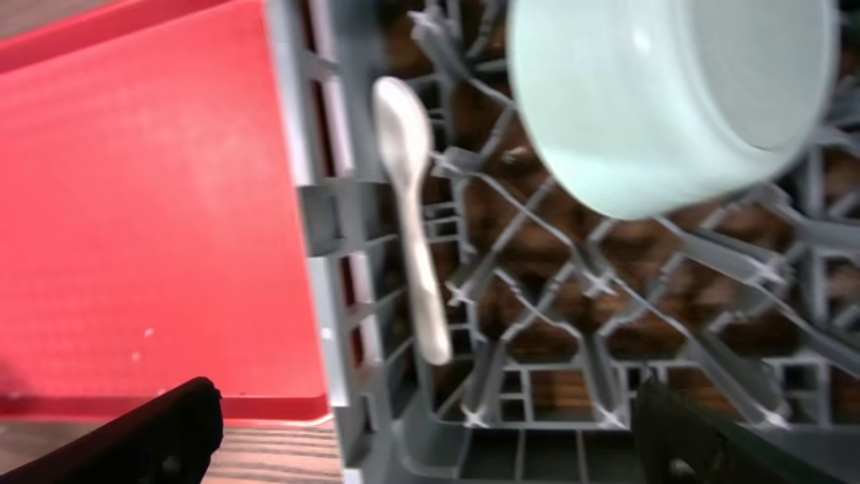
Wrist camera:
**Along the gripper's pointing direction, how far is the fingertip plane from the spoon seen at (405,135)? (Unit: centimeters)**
That'd be 15.1 centimetres.

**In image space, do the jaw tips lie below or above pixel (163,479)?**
In the image, the jaw tips are above pixel (163,479).

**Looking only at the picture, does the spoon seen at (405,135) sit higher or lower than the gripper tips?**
In the picture, the spoon seen at (405,135) appears higher than the gripper tips.

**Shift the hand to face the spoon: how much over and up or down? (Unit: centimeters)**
1.2 centimetres to the left and 2.8 centimetres up in the tool frame.

